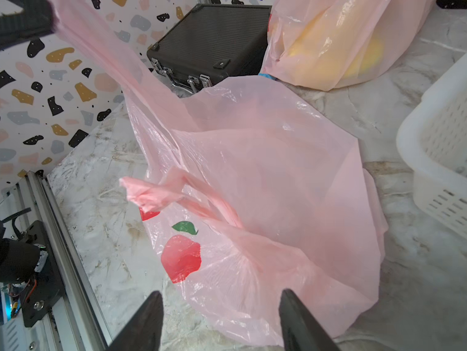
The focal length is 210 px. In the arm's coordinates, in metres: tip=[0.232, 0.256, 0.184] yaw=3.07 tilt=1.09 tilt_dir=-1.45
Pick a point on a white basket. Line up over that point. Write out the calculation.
White basket: pixel (458, 139)
Going straight down, the gripper lands at: (275, 320)
Error right in the image ≈ 0.218 m
Error up in the image ≈ 0.151 m
Image right, in the arm's axes = (cos(yaw), sin(yaw)) = (cos(3.07), sin(3.07)) = (-0.997, 0.072)
Image up, in the arm's axes = (-sin(yaw), cos(yaw)) = (-0.072, -0.997)
Move = error right × image right + error up × image up = 0.218 × (-0.997, 0.072) + 0.151 × (-0.072, -0.997) = (-0.228, -0.135) m
Target = tip + move = (0.232, 0.256) + (-0.228, -0.135) = (0.004, 0.121) m
Length of the move = √((-0.228)² + (-0.135)²) = 0.265 m
Lined up before the move (within 0.02 m)? 0.265 ≥ 0.02, so no
